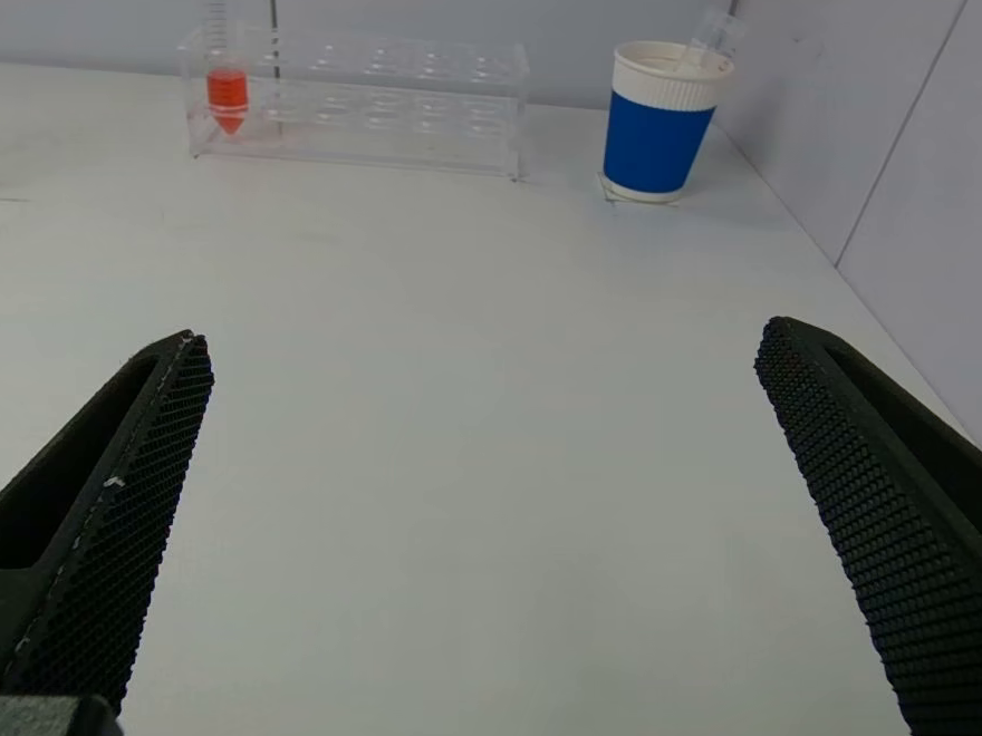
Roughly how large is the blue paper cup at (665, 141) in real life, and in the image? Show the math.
Physical size ≈ 11.1 cm
Opposite edges: (659, 202), (676, 42)
Size in the image = √((676 − 659)² + (202 − 42)²) = 161 px
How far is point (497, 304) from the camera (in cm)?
39.5
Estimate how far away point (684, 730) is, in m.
0.22
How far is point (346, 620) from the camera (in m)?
0.24
